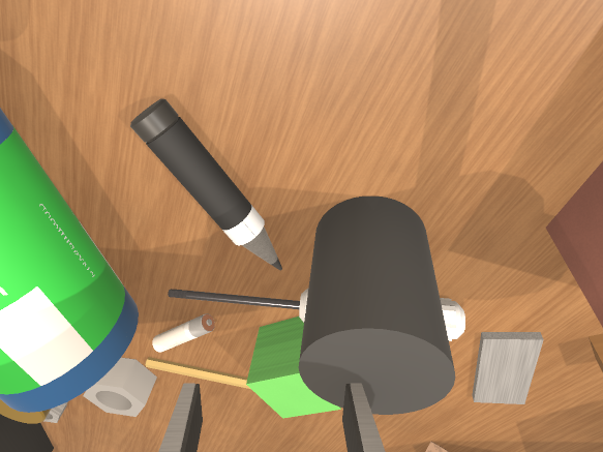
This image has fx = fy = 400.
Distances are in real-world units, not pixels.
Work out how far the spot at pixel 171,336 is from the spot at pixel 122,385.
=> 5.9 centimeters
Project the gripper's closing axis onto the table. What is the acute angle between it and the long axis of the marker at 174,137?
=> 55 deg
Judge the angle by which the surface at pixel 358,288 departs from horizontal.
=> 90 deg
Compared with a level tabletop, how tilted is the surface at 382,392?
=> 0 deg
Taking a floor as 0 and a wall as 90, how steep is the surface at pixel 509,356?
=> 0 deg
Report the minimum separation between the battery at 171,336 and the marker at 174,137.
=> 6.5 centimeters
